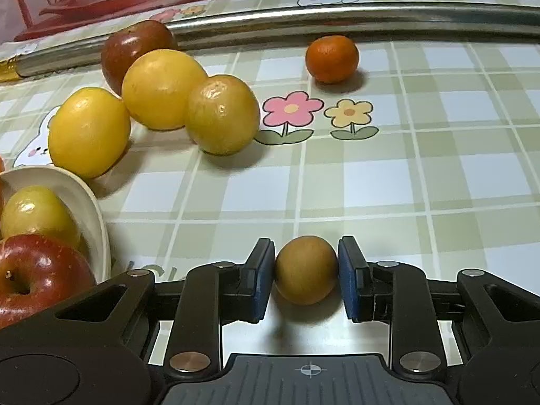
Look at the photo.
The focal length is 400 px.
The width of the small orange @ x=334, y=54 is 4 cm.
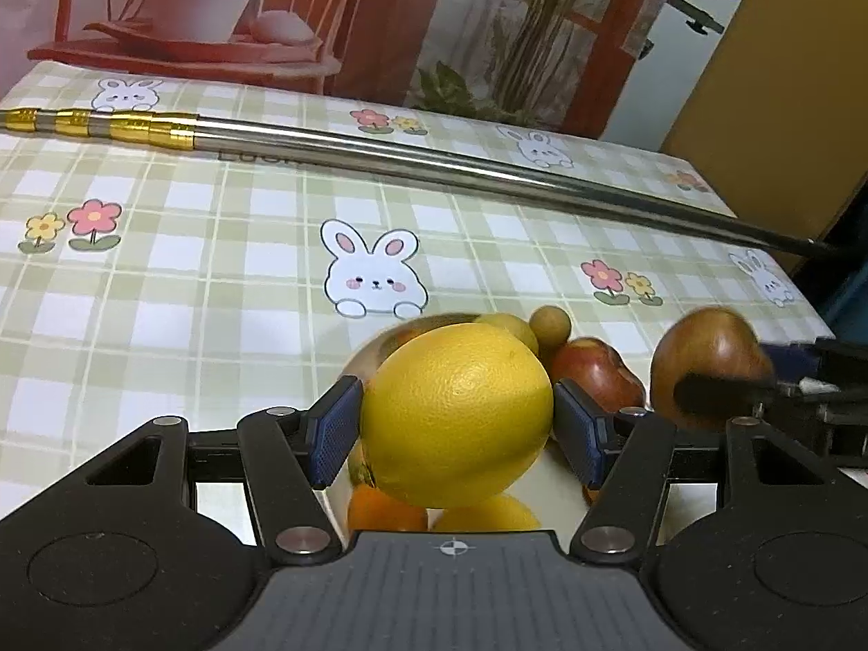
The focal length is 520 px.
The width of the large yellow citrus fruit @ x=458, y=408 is 5 cm.
